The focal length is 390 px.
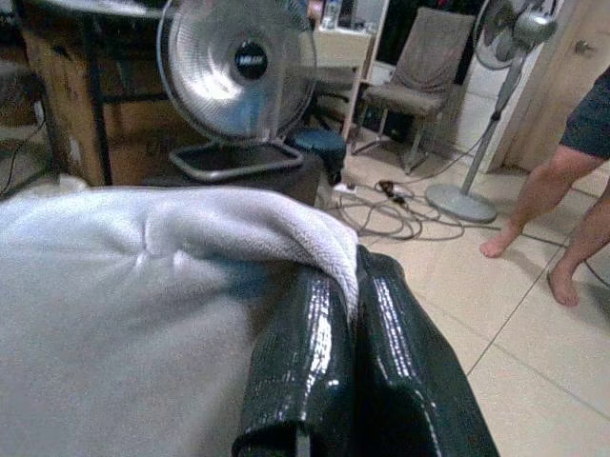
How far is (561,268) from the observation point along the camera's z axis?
4.521 feet

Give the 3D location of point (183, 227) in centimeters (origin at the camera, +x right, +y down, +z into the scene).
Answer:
(-3.6, -0.1, 11.2)

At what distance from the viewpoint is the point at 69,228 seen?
0.138m

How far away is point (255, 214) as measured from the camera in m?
0.096

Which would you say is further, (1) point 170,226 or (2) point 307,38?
(2) point 307,38

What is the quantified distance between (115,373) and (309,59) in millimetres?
1129

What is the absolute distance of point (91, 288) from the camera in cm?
11.9

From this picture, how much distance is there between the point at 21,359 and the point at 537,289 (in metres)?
1.572

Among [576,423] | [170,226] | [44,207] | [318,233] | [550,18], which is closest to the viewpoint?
[318,233]

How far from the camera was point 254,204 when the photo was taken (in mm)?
98

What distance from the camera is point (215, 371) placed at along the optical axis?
0.096 metres

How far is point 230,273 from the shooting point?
10.0cm

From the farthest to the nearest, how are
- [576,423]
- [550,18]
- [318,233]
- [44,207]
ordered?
[550,18], [576,423], [44,207], [318,233]

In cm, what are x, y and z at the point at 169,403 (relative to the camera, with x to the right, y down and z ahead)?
(-3.5, 4.4, 9.7)

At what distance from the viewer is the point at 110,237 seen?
12.9 cm

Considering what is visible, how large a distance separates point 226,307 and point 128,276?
0.120ft

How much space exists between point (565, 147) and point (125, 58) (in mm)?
1315

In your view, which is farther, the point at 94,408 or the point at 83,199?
the point at 83,199

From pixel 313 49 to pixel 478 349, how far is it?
97.8cm

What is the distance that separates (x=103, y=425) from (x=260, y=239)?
65mm

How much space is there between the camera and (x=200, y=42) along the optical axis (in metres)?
0.958

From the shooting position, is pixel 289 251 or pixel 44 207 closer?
pixel 289 251

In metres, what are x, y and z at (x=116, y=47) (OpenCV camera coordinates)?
(-0.497, -0.471, 0.996)
